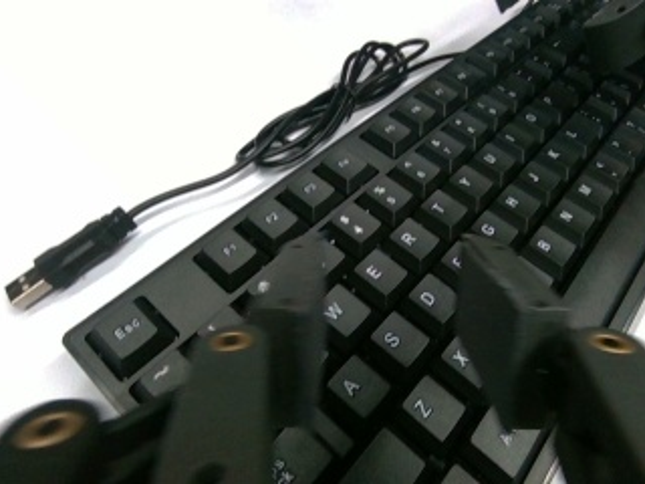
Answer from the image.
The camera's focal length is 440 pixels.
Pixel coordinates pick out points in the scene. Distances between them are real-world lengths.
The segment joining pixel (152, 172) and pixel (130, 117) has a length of 41mm.
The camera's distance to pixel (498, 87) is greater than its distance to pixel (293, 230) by 52mm.
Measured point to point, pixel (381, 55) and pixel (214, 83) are 96mm apart.
